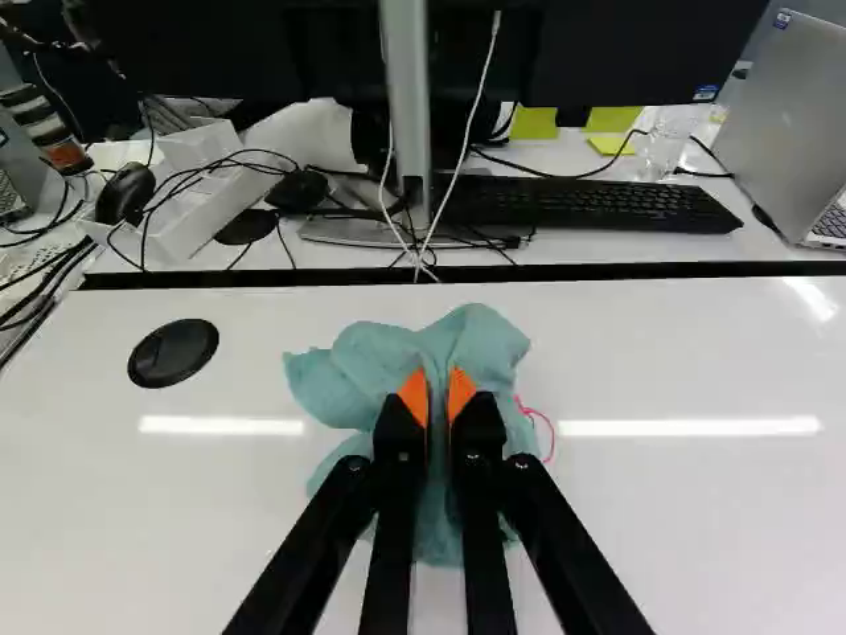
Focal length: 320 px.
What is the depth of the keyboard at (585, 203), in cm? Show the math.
True span ≈ 41.0 cm
Endpoints: (449, 199), (725, 208)
Apparent span = √((725 − 449)² + (208 − 199)²) = 276 px
Distance from the camera = focal length × true span ÷ apparent span = 320 × 41.0 ÷ 276 = 47.5 cm
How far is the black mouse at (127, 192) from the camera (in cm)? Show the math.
True span ≈ 9.3 cm
Endpoints: (111, 224), (142, 164)
Apparent span = √((142 − 111)² + (224 − 164)²) = 68 px
Distance from the camera = focal length × true span ÷ apparent span = 320 × 9.3 ÷ 68 = 43.8 cm
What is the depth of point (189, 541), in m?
0.23
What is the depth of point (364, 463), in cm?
12.7
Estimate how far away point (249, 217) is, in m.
0.48
